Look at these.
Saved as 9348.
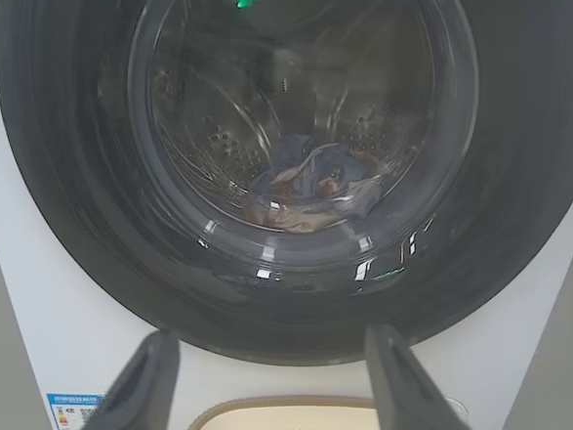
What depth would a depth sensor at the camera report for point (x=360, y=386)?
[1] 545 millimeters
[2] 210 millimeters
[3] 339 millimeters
1

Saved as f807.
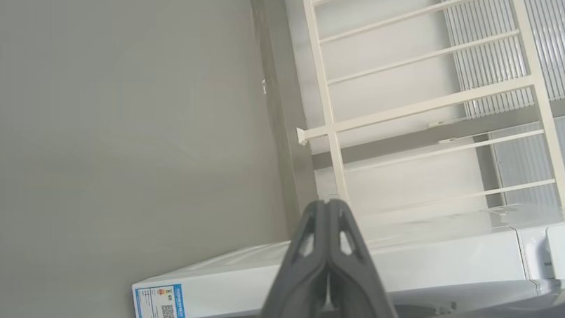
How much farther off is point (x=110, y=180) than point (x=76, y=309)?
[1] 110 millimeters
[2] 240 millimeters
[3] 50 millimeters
1

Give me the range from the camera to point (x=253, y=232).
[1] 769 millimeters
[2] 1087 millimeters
2

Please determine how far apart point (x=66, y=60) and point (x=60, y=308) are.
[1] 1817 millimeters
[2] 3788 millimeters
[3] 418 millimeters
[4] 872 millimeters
3

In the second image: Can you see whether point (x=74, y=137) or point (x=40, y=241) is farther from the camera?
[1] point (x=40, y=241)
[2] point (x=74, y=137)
2

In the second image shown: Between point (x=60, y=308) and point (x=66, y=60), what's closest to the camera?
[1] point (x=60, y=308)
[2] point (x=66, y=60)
1

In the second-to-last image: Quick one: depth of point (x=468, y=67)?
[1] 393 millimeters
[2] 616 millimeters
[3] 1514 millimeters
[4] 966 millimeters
1

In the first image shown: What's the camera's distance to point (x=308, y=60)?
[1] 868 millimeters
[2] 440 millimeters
2

